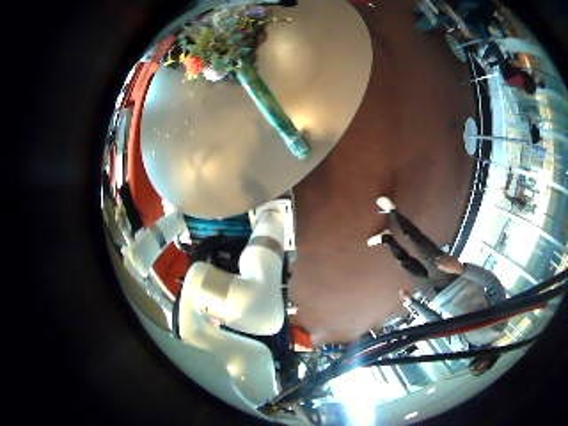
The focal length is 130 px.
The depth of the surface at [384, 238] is 52.0 inches.
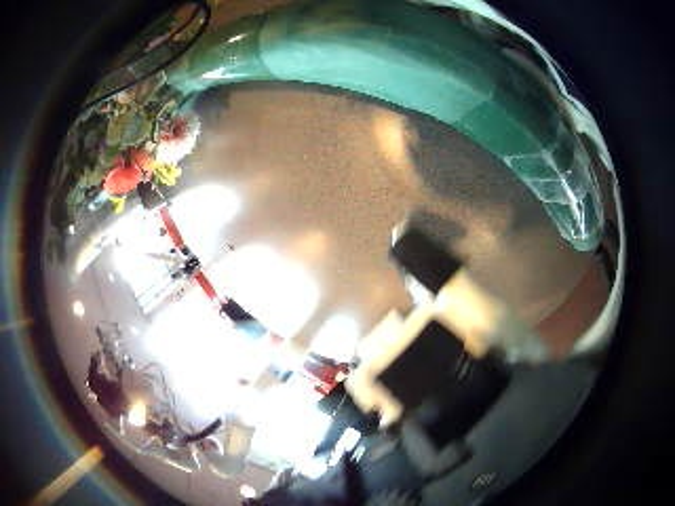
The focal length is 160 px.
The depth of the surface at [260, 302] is 11.6 inches.
